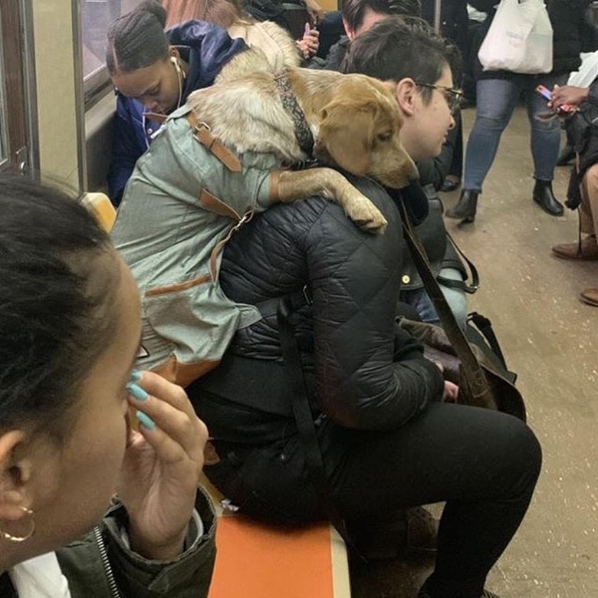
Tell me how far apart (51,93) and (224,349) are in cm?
129

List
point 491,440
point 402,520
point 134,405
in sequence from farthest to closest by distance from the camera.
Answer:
point 402,520, point 491,440, point 134,405

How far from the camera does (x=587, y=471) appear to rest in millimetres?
2566

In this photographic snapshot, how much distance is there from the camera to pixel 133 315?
732 mm

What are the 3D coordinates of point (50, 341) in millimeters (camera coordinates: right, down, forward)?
(-181, 31, 629)

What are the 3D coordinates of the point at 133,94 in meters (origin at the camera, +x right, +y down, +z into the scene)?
(-0.54, -0.67, 2.81)

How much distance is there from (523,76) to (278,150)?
10.8 feet

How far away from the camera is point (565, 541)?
229 centimetres

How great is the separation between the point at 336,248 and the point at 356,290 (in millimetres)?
81

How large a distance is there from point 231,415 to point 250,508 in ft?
0.67

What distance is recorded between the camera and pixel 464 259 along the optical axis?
2.54 metres

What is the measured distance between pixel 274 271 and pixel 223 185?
18cm

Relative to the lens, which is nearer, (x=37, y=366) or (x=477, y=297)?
(x=37, y=366)

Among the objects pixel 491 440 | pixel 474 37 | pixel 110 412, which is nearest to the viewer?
pixel 110 412

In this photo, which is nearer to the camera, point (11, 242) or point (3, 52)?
point (11, 242)

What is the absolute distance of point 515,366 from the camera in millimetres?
3182

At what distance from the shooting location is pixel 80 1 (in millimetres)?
2771

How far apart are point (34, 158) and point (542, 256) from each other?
8.64ft

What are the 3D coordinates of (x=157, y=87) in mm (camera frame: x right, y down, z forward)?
(-455, -681, 2777)

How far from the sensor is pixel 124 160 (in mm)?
3279

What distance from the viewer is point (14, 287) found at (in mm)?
605

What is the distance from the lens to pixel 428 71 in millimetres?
2053

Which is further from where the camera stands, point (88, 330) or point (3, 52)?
point (3, 52)
